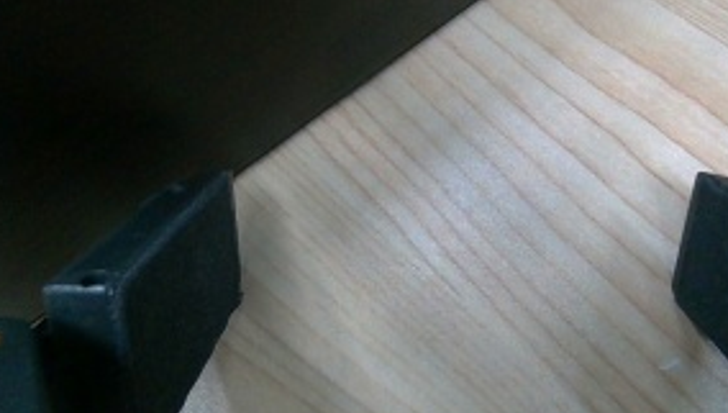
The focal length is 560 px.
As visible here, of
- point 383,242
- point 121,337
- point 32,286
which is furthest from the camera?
point 383,242

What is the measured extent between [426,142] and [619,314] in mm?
49

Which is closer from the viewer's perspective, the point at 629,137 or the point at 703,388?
the point at 703,388

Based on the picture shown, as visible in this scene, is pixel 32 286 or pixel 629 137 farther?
pixel 629 137

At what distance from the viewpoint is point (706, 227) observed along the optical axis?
0.262 feet

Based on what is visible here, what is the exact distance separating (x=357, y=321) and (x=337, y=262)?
1.2 centimetres

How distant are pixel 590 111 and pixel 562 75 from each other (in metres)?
0.01

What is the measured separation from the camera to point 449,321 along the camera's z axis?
0.10 meters

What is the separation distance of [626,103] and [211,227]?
89 mm

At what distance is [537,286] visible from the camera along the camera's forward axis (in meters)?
0.10

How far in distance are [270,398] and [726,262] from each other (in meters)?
0.07

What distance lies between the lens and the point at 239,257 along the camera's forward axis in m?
0.10

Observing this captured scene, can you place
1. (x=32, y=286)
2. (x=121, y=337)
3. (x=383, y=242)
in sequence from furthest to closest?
(x=383, y=242) → (x=32, y=286) → (x=121, y=337)

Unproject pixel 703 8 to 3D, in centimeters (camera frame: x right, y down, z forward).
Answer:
(8.1, -4.7, 12.5)

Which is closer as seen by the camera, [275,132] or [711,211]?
[711,211]

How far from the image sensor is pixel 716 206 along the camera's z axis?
7.7 cm

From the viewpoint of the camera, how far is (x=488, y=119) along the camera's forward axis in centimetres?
11.5

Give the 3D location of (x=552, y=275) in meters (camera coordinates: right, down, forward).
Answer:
(0.034, 0.013, 0.100)

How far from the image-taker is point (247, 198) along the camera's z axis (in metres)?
0.11

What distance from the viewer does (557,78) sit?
119 mm

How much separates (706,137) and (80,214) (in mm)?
116

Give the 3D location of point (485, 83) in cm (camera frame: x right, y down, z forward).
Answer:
(2.7, -2.7, 11.9)

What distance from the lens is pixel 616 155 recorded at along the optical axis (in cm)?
11.0
